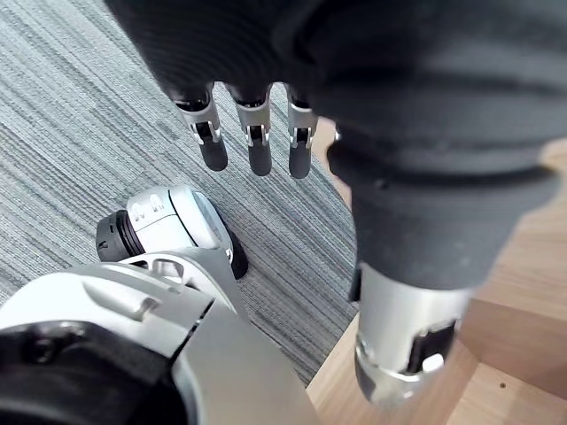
Would you say pixel [31, 32] lies more than 200 mm from where the camera is?
A: No
B: Yes
Answer:
B
How far off is pixel [516, 21] from whoever took this picture?
A: 5 mm
B: 9 mm
C: 31 mm
D: 17 mm
Answer:
C
Tell me how far it is between pixel [78, 49] and pixel [311, 81].
A: 413 mm
B: 662 mm
Answer:
B
